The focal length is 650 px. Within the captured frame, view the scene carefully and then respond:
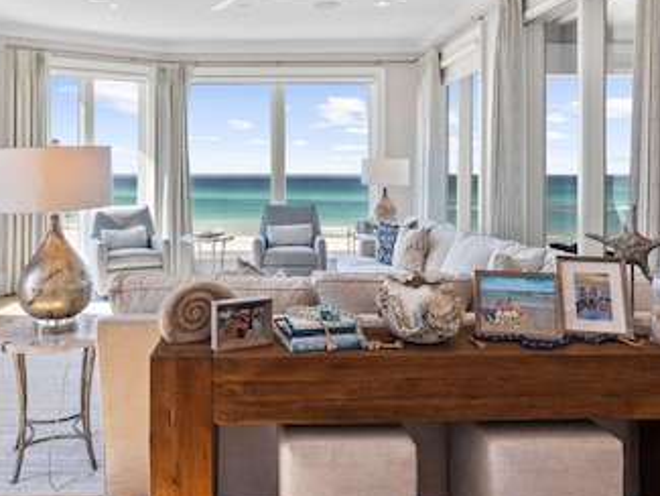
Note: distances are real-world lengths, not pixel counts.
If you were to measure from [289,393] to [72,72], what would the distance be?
5.99 metres

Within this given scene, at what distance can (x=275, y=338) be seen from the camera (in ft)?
7.17

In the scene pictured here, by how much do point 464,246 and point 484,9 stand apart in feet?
7.11

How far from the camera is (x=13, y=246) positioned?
6.40 metres

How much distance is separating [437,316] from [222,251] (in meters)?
5.86

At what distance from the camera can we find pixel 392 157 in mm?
7837

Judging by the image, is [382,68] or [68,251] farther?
[382,68]

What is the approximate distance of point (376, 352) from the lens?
2.08 meters

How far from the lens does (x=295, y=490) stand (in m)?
2.06

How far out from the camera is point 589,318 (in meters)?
2.28

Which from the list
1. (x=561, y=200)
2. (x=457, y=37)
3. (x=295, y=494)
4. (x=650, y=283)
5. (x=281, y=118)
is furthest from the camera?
(x=281, y=118)

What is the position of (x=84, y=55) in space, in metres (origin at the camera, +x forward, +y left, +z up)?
(6.80, 2.76, 2.15)

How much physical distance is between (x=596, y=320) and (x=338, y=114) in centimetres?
643

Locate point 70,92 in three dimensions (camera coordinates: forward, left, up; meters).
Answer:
(6.96, 2.98, 1.77)

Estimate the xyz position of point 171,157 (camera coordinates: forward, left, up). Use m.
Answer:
(7.28, 1.85, 1.05)

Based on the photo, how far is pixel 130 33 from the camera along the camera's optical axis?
6753 mm

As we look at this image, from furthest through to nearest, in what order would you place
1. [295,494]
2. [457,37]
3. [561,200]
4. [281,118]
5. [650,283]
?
[281,118] > [457,37] > [561,200] > [650,283] > [295,494]

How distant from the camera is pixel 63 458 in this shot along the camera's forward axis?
9.67 feet

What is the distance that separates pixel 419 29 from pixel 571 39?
2.88 m

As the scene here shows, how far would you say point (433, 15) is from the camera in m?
6.35

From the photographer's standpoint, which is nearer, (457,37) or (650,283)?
(650,283)

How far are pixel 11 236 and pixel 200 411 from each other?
528 cm

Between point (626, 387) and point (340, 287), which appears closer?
point (626, 387)
